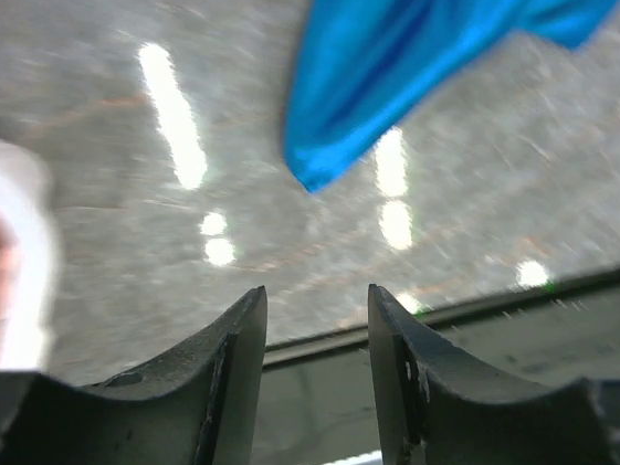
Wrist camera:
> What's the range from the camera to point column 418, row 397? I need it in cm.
About 7.4 cm.
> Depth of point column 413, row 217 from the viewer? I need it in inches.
Around 11.1 in.
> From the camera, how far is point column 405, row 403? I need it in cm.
Looks like 8.5 cm.
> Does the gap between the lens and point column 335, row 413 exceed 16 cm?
Yes.
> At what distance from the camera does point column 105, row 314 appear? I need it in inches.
It's 11.2 in away.
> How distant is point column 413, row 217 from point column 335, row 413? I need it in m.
Looks like 0.175 m.
